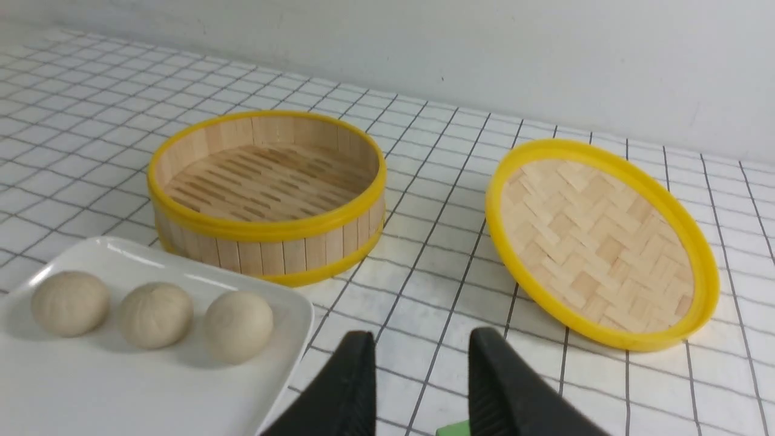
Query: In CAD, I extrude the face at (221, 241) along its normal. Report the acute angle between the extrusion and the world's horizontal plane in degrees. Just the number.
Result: 3
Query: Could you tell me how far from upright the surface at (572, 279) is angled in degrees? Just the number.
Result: 71
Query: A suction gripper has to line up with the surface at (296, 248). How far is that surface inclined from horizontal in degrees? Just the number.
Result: 90
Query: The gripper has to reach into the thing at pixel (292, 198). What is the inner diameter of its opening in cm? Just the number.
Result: 20.2
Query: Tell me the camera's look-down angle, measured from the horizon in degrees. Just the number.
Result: 36
